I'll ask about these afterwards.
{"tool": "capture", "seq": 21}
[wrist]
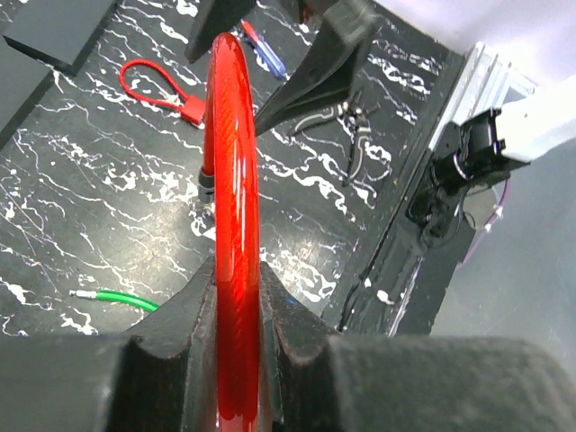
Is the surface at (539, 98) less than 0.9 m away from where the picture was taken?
yes
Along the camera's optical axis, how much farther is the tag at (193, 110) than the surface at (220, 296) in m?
0.432
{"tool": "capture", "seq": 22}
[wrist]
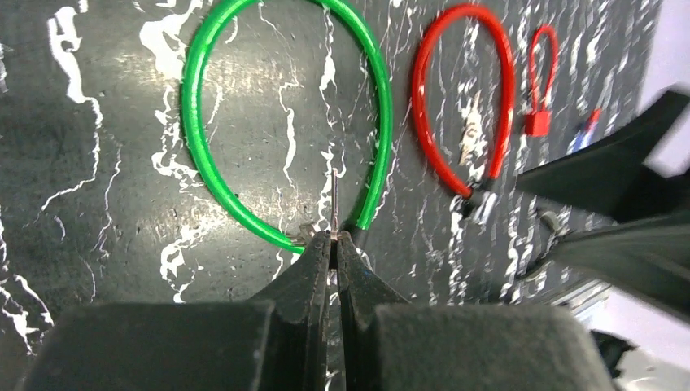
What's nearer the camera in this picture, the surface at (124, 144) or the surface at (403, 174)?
surface at (124, 144)
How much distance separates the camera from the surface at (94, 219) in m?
0.228
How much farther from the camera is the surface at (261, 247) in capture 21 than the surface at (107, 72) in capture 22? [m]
0.325
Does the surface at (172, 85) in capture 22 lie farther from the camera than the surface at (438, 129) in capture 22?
no
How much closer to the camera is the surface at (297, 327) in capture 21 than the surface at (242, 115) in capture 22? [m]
0.183
